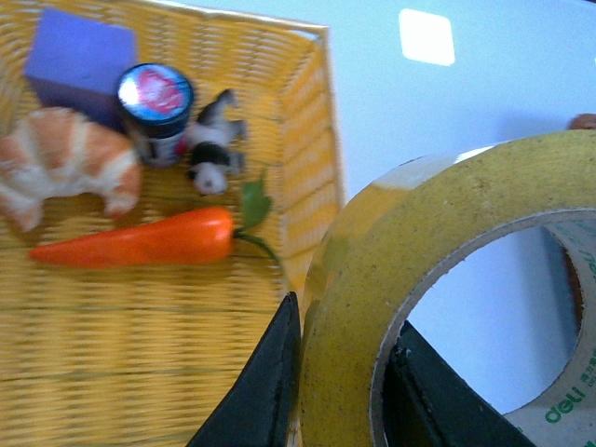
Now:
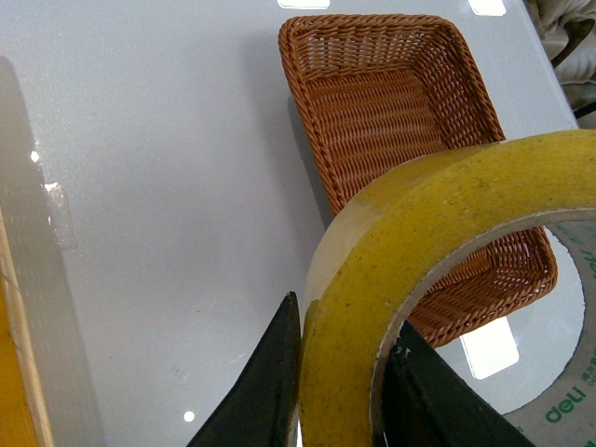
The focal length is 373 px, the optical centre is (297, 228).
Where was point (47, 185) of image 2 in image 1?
hidden
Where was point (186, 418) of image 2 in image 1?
out of view
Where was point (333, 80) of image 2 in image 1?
hidden
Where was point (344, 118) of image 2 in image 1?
out of view
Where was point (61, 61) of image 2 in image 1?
[365, 116]
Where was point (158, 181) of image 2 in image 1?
hidden
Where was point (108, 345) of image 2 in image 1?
hidden
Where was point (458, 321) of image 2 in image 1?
out of view
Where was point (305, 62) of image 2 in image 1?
hidden
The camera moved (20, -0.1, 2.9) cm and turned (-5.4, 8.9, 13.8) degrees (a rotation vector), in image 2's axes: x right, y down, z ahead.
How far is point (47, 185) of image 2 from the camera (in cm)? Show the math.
Same point in image 1: hidden, so can't triangulate
Depth by eye ≈ 31.3 cm
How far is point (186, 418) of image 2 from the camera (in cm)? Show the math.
Same point in image 1: out of view, so can't triangulate
Depth by eye ≈ 30.2 cm
